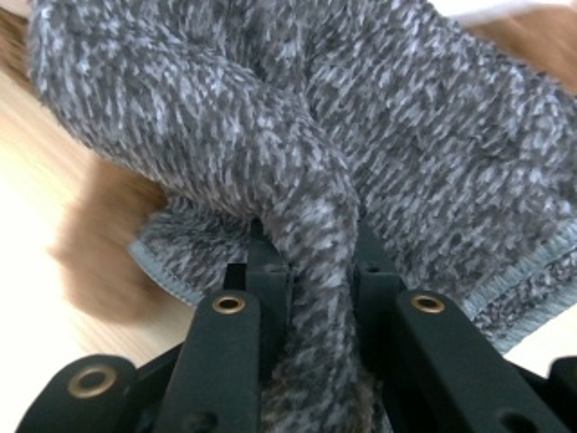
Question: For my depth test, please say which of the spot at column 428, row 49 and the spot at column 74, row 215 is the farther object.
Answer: spot at column 74, row 215

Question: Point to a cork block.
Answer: no cork block in this image

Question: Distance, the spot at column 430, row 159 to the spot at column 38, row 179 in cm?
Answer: 16.3

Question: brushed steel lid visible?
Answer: no

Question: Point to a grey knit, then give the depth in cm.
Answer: column 314, row 224, 8.4 cm

